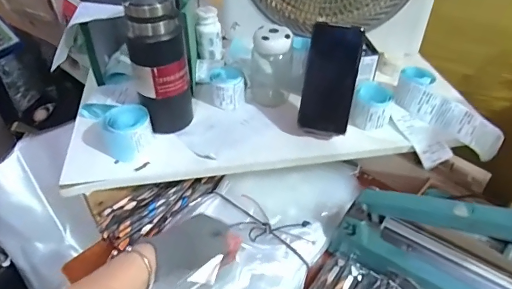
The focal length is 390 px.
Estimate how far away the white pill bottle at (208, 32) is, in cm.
76.2
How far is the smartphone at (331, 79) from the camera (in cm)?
60.2
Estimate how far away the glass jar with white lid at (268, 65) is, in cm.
68.7
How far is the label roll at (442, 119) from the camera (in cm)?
66.6
